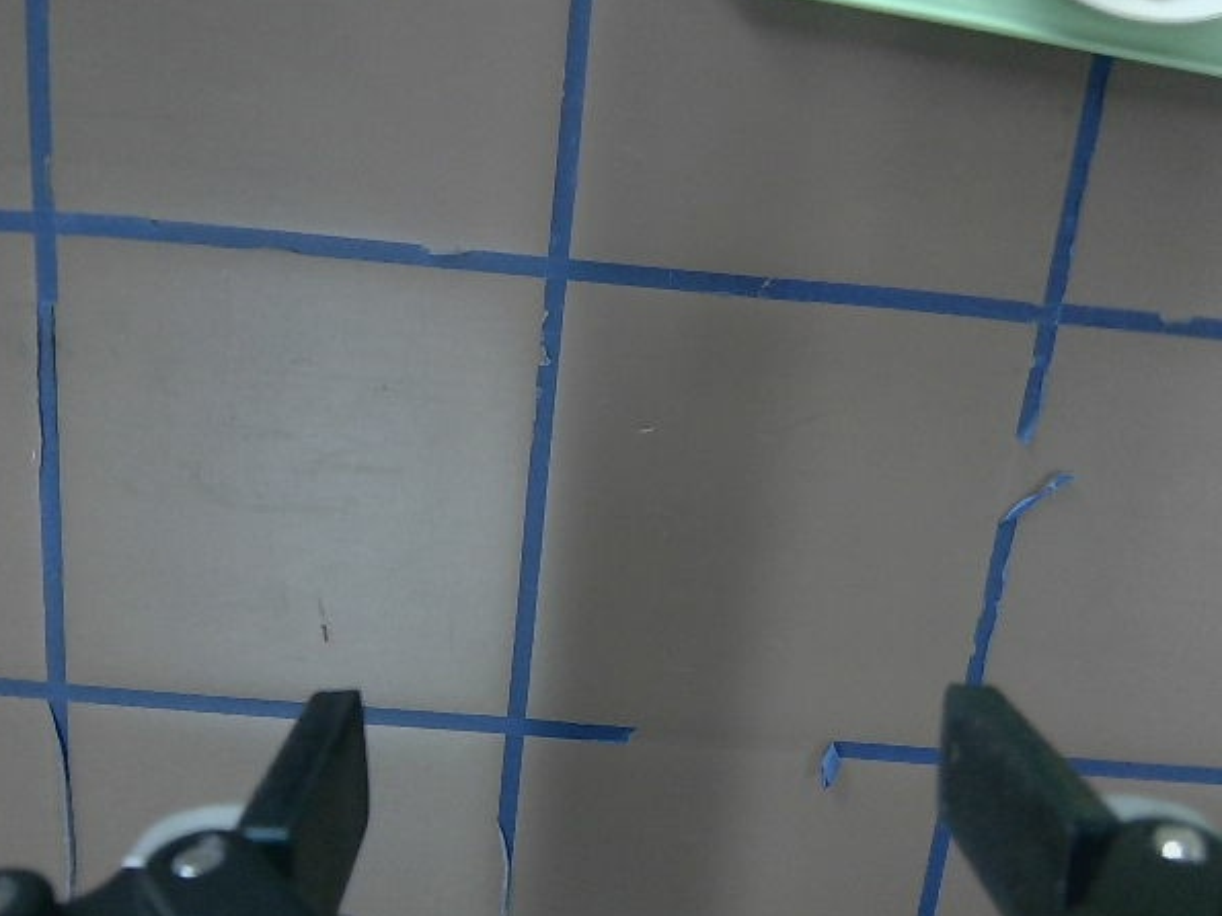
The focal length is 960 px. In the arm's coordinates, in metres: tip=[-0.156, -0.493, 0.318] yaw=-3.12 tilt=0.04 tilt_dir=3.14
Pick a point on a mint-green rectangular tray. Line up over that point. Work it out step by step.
Mint-green rectangular tray: pixel (1192, 40)
Spot straight below the gripper: (592, 424)
Error right in the image: about 0.274 m
Error up in the image: about 0.172 m
Image right, in the arm's axes = (cos(yaw), sin(yaw)) = (cos(-3.12), sin(-3.12)) = (-1.000, -0.022)
Image up, in the arm's axes = (-sin(yaw), cos(yaw)) = (0.022, -1.000)
Move = error right * image right + error up * image up = 0.274 * (-1.000, -0.022) + 0.172 * (0.022, -1.000) = (-0.270, -0.178) m
Target = tip + move = (-0.156, -0.493) + (-0.270, -0.178) = (-0.426, -0.671) m
Distance to move = sqrt((-0.270)^2 + (-0.178)^2) = 0.323 m
Lined up before the move (within 0.02 m)? 0.323 >= 0.02, so no
